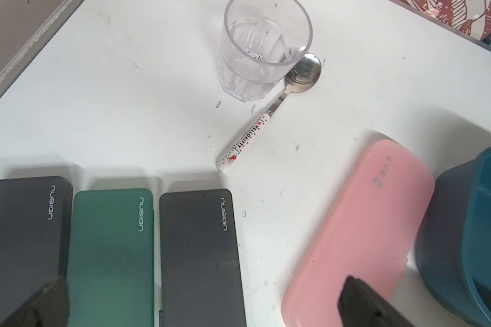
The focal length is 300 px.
Query: Could you work out how far sideways the hand has to go to line up with the pink case seen at [369, 229] in cm?
Result: right by 16.3
Query: Is the metal spoon seen at [305, 72] on the gripper's right or left side?
Result: right
Query: how far ahead along the gripper direction is the pink case seen at [369, 229]
Measure in cm.
Result: 15.5
